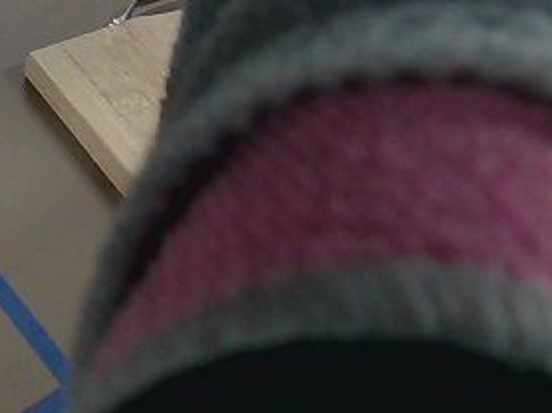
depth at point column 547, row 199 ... 8.3 centimetres
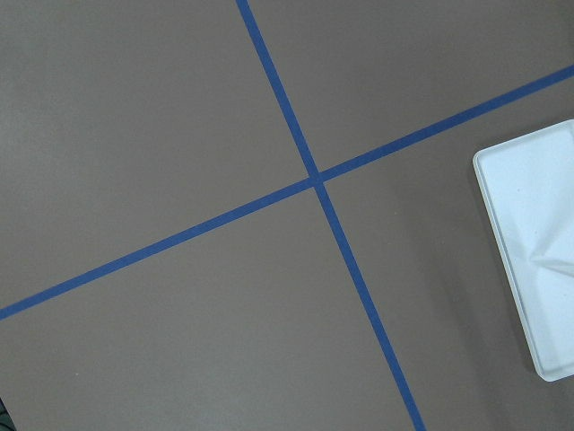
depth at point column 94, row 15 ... 40.4 centimetres
